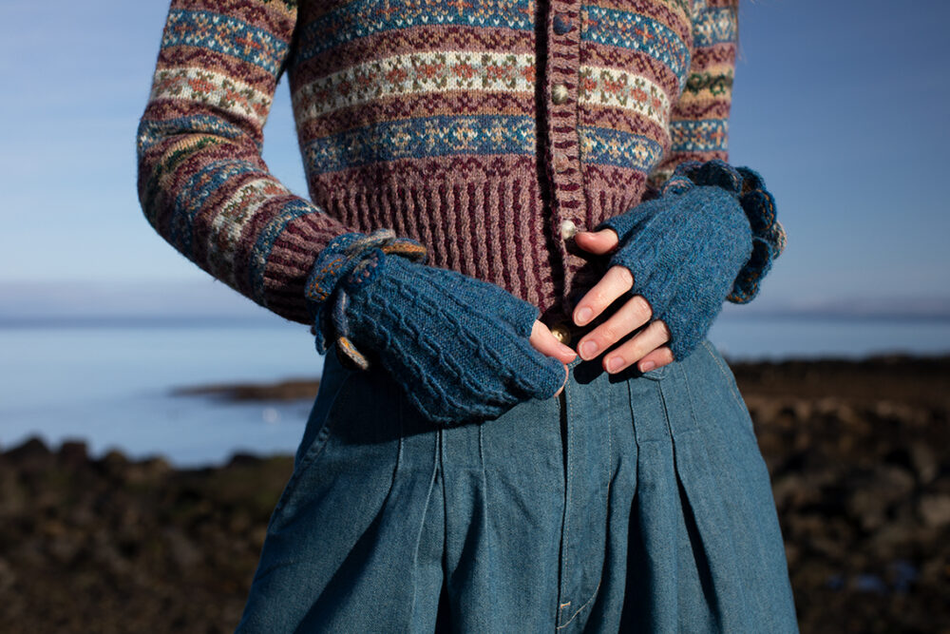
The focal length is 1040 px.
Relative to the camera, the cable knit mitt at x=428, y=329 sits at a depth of 77 cm.
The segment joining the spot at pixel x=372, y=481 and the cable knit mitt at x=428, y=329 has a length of 14 cm.
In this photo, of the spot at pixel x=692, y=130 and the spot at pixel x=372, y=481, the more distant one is the spot at pixel x=692, y=130.
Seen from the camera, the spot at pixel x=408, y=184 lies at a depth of 85 cm.
